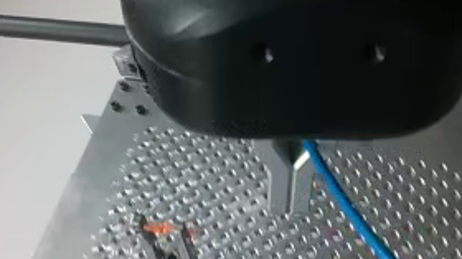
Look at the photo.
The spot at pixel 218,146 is 0 centimeters above the table.
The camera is 41 centimeters above the table.
